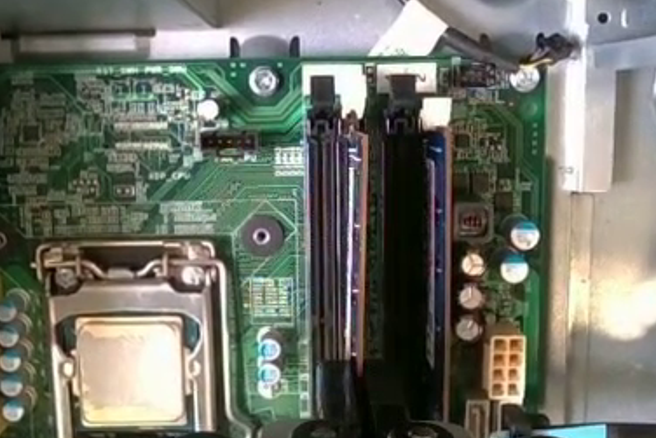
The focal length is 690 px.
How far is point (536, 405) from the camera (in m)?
0.20
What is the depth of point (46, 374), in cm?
19.7
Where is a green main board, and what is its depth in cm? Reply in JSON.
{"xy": [145, 150], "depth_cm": 19.3}
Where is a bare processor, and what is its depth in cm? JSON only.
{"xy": [129, 370], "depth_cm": 19.5}
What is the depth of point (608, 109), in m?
0.20
